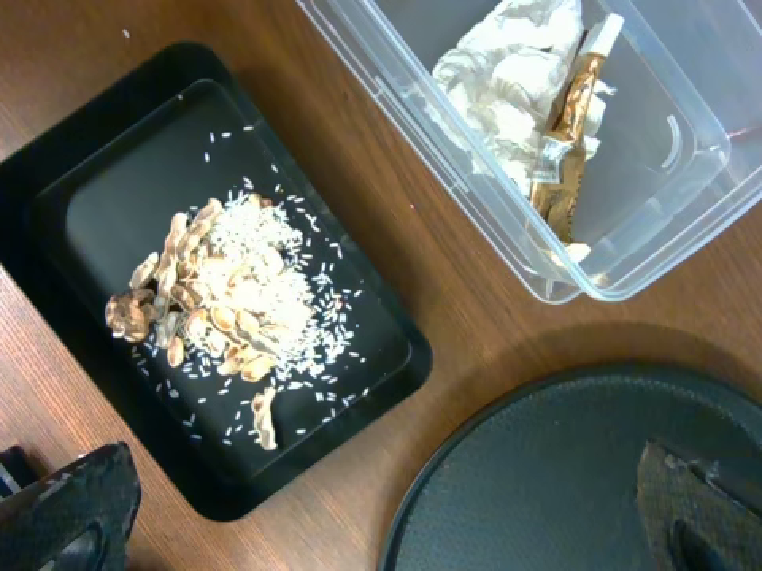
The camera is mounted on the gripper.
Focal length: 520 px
Tell me the width of the shallow black rectangular tray located at (26, 175) in the real world. Reply in plain English. -> The width of the shallow black rectangular tray located at (26, 175) is 0.191 meters.
How long does the shallow black rectangular tray located at (26, 175) measure from end to end? Reply in plain English. -> Physically, the shallow black rectangular tray located at (26, 175) is about 0.282 meters in length.
How far is the shallow black rectangular tray located at (26, 175) from where the picture was taken? Reply in plain English. -> The estimated depth of the shallow black rectangular tray located at (26, 175) from the camera is 0.339 meters.
Tell me the distance from the viewpoint to the beige-and-brown food scraps located at (224, 294). Reply in plain English. -> As far as I can tell, the beige-and-brown food scraps located at (224, 294) are 0.361 meters from the camera.
